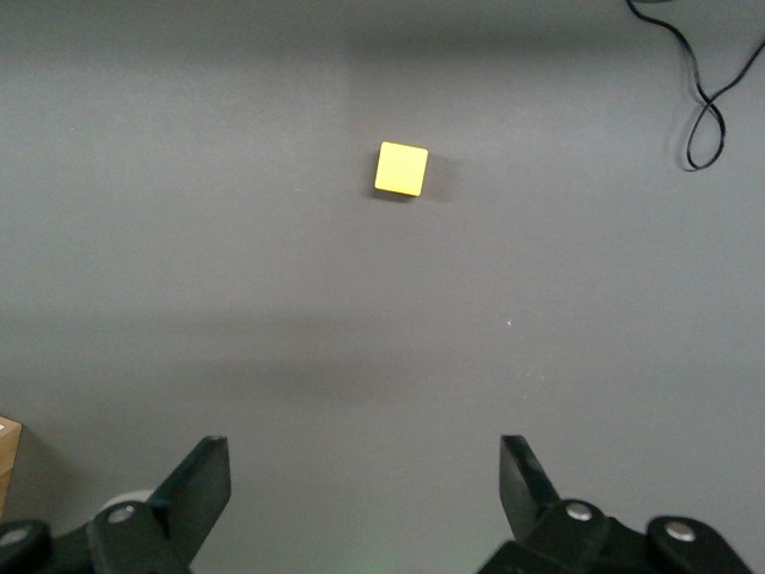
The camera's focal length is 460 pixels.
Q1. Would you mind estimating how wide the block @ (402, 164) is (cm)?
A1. 5.1 cm

